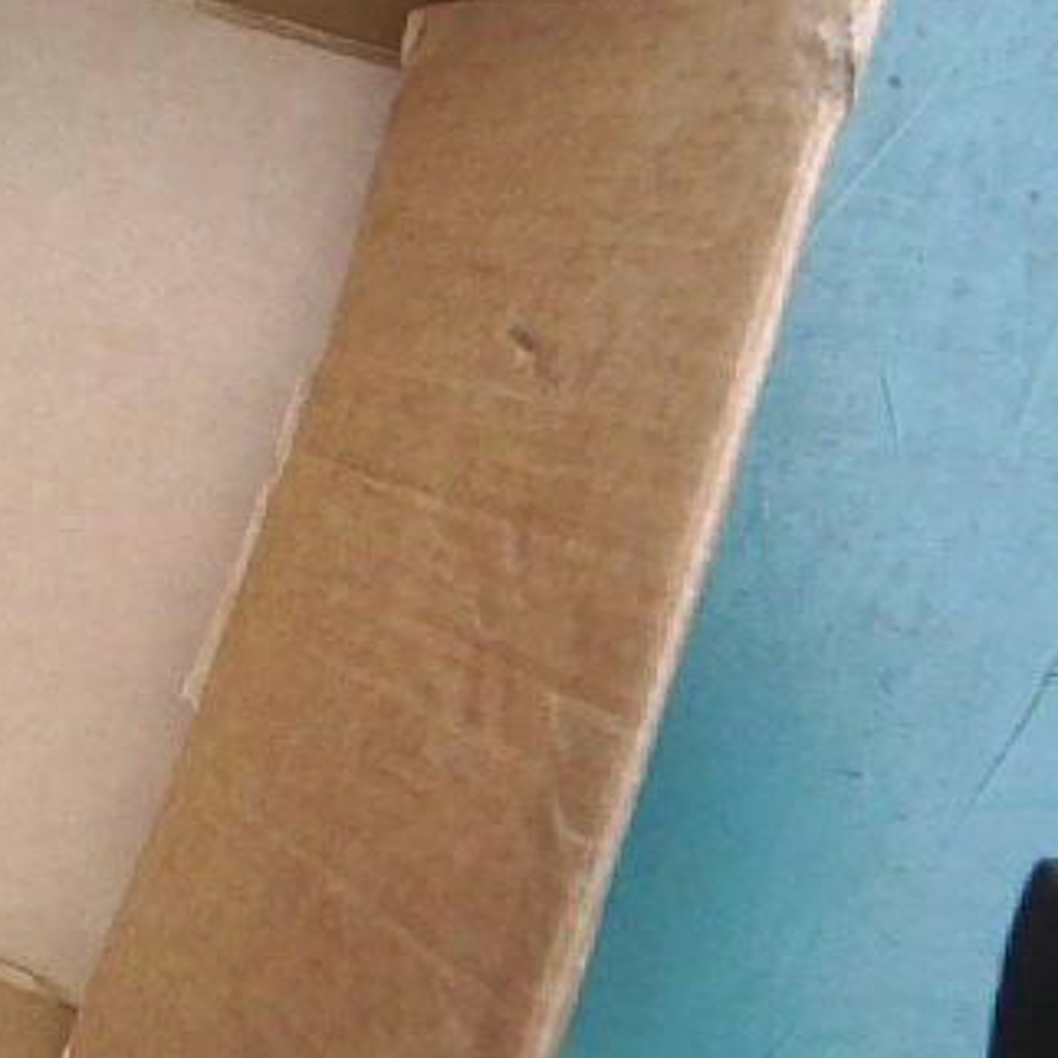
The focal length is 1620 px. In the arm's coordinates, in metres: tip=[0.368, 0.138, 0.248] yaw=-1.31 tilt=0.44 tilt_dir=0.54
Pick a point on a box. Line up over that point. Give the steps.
Box: at (83, 353)
Where the gripper would land: (511, 881)
Error right in the image: about -0.090 m
Error up in the image: about 0.075 m
Image right, in the arm's axes = (cos(yaw), sin(yaw)) = (cos(-1.31), sin(-1.31)) = (0.258, -0.966)
Image up, in the arm's axes = (-sin(yaw), cos(yaw)) = (0.966, 0.258)
Move = error right * image right + error up * image up = -0.090 * (0.258, -0.966) + 0.075 * (0.966, 0.258) = (0.049, 0.106) m
Goal = tip + move = (0.368, 0.138) + (0.049, 0.106) = (0.417, 0.244) m
Length of the move = sqrt(0.049^2 + 0.106^2) = 0.117 m
Lined up already (within 0.02 m)? 0.117 >= 0.02, so no
